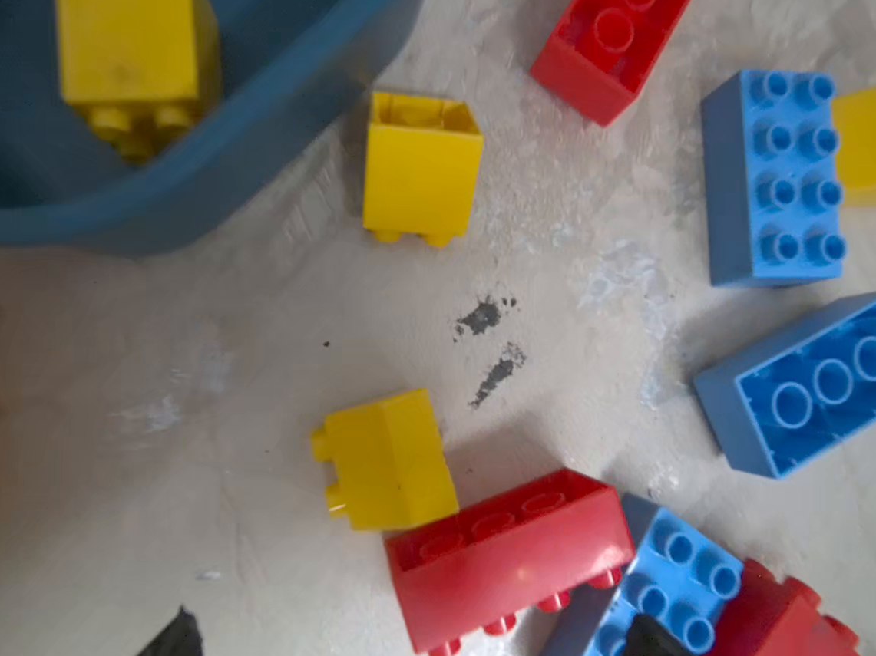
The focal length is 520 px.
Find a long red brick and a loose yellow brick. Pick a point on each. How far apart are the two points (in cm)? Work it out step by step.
Long red brick: at (500, 559), depth ≈ 13.4 cm
Loose yellow brick: at (422, 168), depth ≈ 14.3 cm
Difference in the image plane ≈ 10.0 cm
Depth difference = 14.3 - 13.4 = 0.9 cm
Straight-line distance = √(difference in the image plane² + depth difference²) = √(10.0² + 0.9²) = 10.0 cm
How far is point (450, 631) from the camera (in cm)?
13.1
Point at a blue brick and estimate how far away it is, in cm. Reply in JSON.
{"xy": [673, 582], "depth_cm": 15.2}
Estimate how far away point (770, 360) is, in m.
0.154
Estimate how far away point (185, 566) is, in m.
0.153
